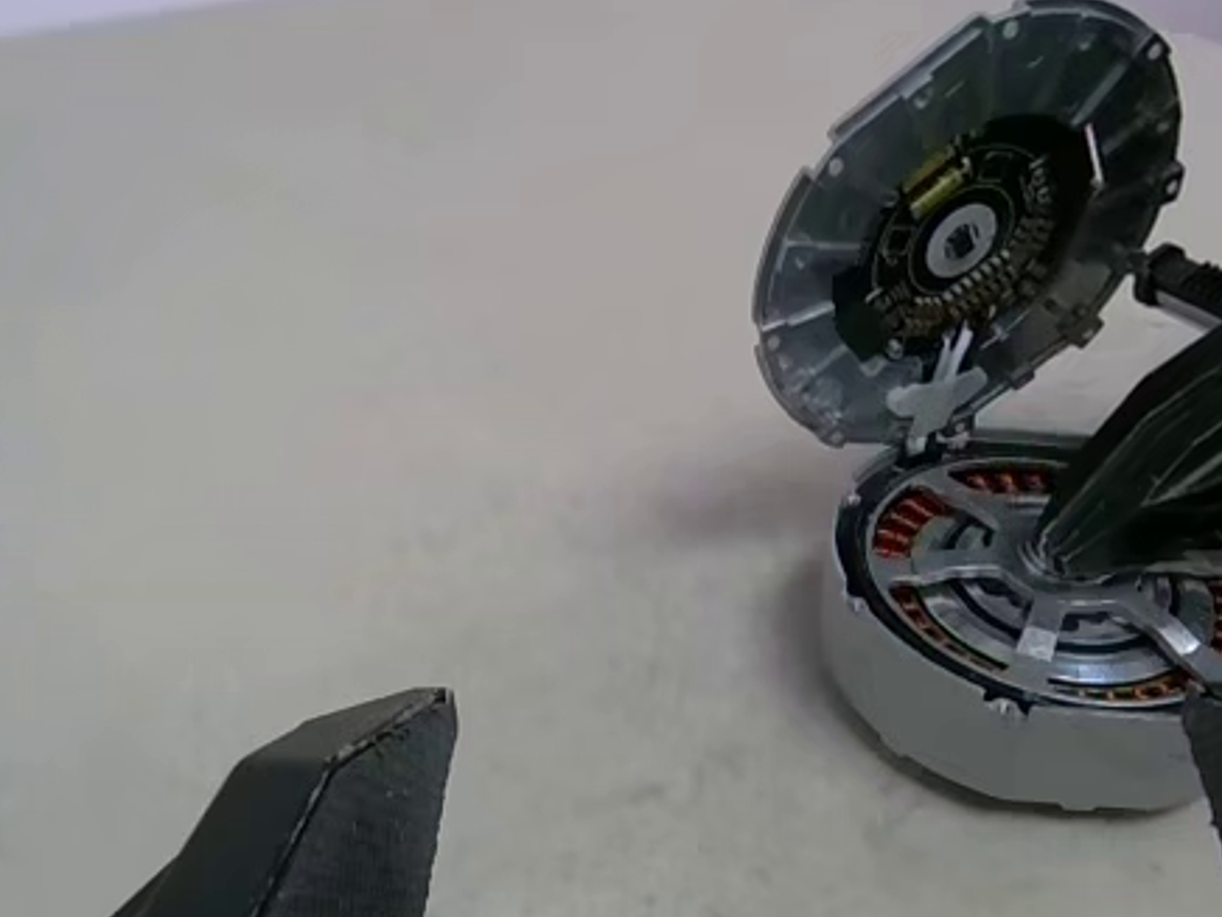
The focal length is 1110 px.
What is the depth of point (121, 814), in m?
0.180
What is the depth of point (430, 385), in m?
0.283
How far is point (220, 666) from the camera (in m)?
0.207
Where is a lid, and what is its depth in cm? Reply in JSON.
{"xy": [973, 211], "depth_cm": 16.6}
